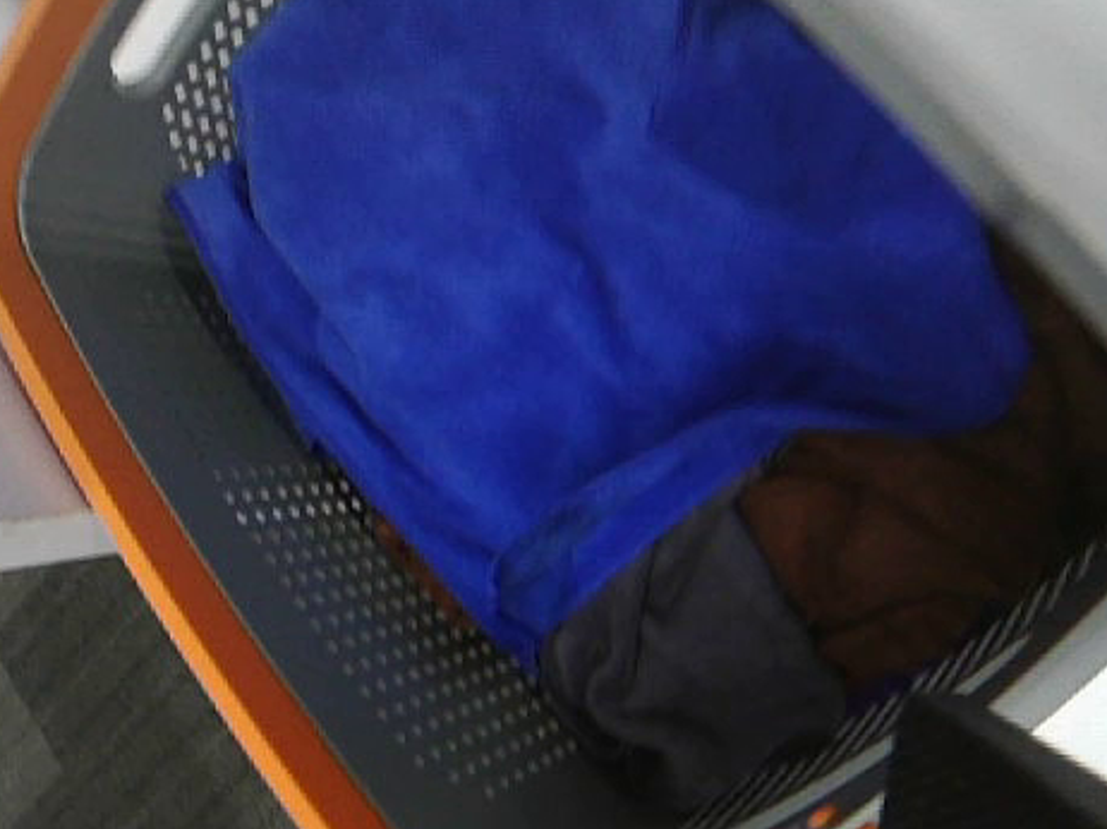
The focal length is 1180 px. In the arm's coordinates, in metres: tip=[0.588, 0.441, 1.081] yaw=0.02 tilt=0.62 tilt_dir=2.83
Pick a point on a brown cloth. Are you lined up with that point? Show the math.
Brown cloth: pixel (928, 523)
Spot straight below the gripper: (956, 437)
Error right in the image ≈ -0.004 m
Error up in the image ≈ -0.027 m
Image right, in the arm's axes = (cos(yaw), sin(yaw)) = (cos(0.02), sin(0.02)) = (1.000, 0.020)
Image up, in the arm's axes = (-sin(yaw), cos(yaw)) = (-0.020, 1.000)
Move = error right · image right + error up · image up = -0.004 · (1.000, 0.020) + (-0.027) · (-0.020, 1.000) = (-0.003, -0.027) m
New position = tip + move = (0.588, 0.441) + (-0.003, -0.027) = (0.585, 0.414) m
Distance to move = √((-0.003)² + (-0.027)²) = 0.027 m
Lined up (within 0.02 m)? 0.027 ≥ 0.02, so no
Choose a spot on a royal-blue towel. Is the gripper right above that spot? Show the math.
Royal-blue towel: pixel (590, 264)
Spot straight below the gripper: (956, 437)
Error right in the image ≈ -0.114 m
Error up in the image ≈ 0.052 m
Image right, in the arm's axes = (cos(yaw), sin(yaw)) = (cos(0.02), sin(0.02)) = (1.000, 0.020)
Image up, in the arm's axes = (-sin(yaw), cos(yaw)) = (-0.020, 1.000)
Move = error right · image right + error up · image up = -0.114 · (1.000, 0.020) + 0.052 · (-0.020, 1.000) = (-0.115, 0.050) m
New position = tip + move = (0.588, 0.441) + (-0.115, 0.050) = (0.473, 0.491) m
Distance to move = √((-0.115)² + 0.050²) = 0.125 m
Lined up (within 0.02 m)? 0.125 ≥ 0.02, so no
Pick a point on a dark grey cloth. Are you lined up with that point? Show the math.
Dark grey cloth: pixel (688, 672)
Spot straight below the gripper: (956, 437)
Error right in the image ≈ -0.069 m
Error up in the image ≈ -0.082 m
Image right, in the arm's axes = (cos(yaw), sin(yaw)) = (cos(0.02), sin(0.02)) = (1.000, 0.020)
Image up, in the arm's axes = (-sin(yaw), cos(yaw)) = (-0.020, 1.000)
Move = error right · image right + error up · image up = -0.069 · (1.000, 0.020) + (-0.082) · (-0.020, 1.000) = (-0.067, -0.083) m
New position = tip + move = (0.588, 0.441) + (-0.067, -0.083) = (0.521, 0.358) m
Distance to move = √((-0.067)² + (-0.083)²) = 0.107 m
Lined up (within 0.02 m)? 0.107 ≥ 0.02, so no
